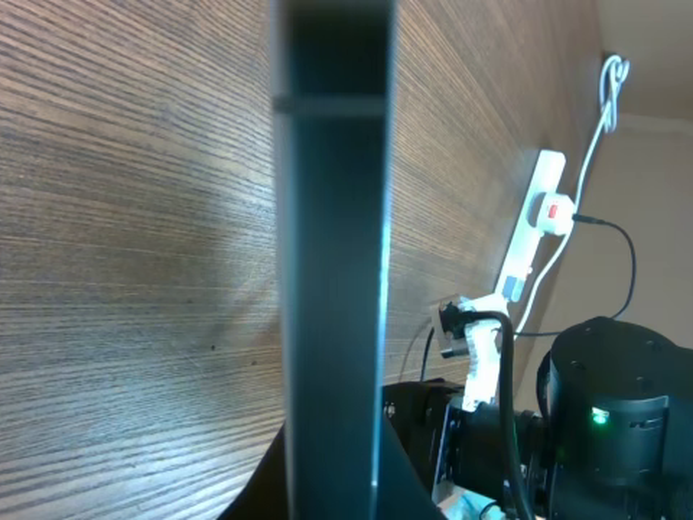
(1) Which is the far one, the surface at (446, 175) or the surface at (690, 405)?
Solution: The surface at (446, 175).
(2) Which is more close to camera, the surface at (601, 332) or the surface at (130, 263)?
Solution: the surface at (130, 263)
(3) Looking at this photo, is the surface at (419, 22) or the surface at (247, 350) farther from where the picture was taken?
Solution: The surface at (419, 22) lies farther out.
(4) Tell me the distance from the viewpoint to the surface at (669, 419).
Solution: I'd say 20.6 cm.
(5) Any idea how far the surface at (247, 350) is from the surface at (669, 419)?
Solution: Around 20.6 cm, point to point.
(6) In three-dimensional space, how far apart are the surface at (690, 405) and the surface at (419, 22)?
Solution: 26.4 cm or so.
